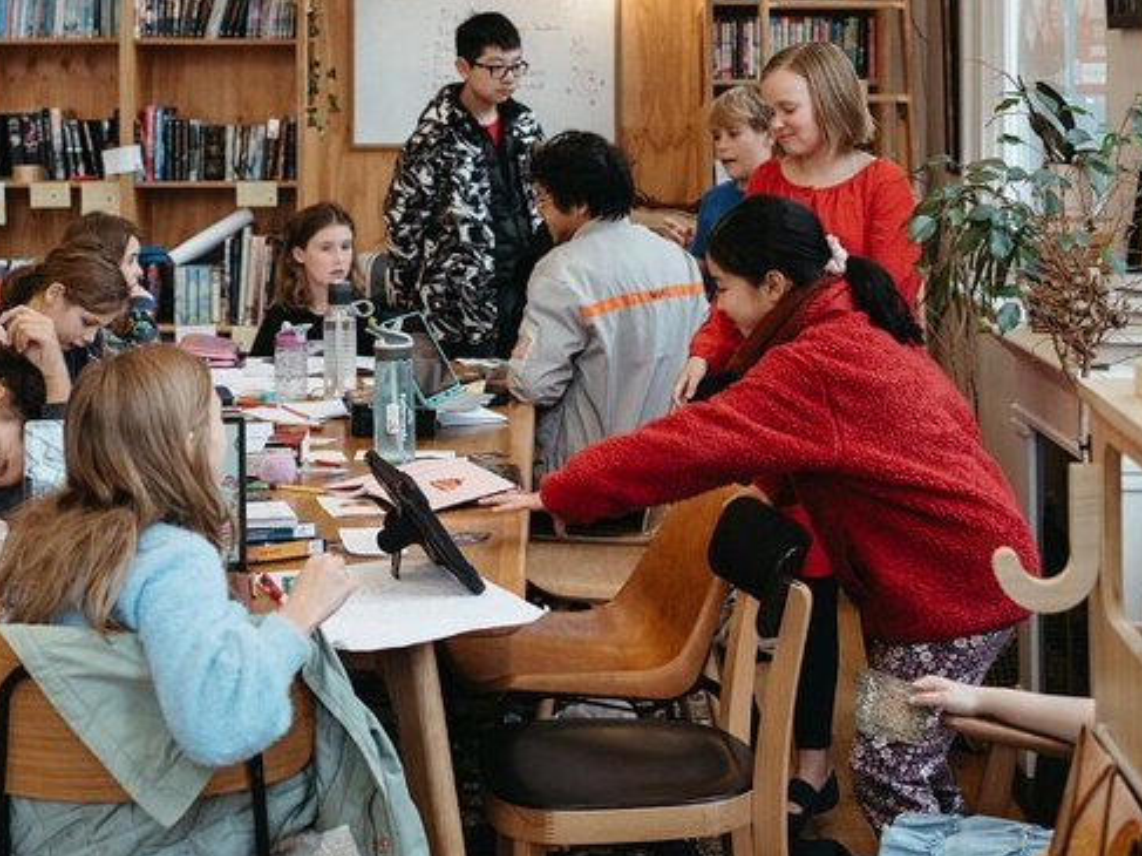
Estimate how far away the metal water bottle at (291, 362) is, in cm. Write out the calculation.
Opposite edges: (290, 323), (289, 402)
Physical size ≈ 20.1 cm
Apparent size = √((290 − 289)² + (402 − 323)²) = 79 px
Focal length ≈ 1870 px
Depth = focal length × physical size ÷ apparent size = 1870 × 20.1 ÷ 79 = 475.8 cm
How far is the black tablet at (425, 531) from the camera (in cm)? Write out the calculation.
Opposite edges: (370, 450), (469, 593)
Physical size ≈ 27.0 cm
Apparent size = √((469 − 370)² + (593 − 450)²) = 174 px
Depth = focal length × physical size ÷ apparent size = 1870 × 27.0 ÷ 174 = 290.2 cm
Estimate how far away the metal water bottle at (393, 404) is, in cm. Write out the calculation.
Opposite edges: (394, 330), (394, 463)
Physical size ≈ 27.9 cm
Apparent size = 463 − 330 = 133 px
Depth = focal length × physical size ÷ apparent size = 1870 × 27.9 ÷ 133 = 392.3 cm
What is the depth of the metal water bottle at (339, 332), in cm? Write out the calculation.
Opposite edges: (340, 282), (338, 398)
Physical size ≈ 29.5 cm
Apparent size = √((340 − 338)² + (398 − 282)²) = 116 px
Depth = focal length × physical size ÷ apparent size = 1870 × 29.5 ÷ 116 = 475.6 cm
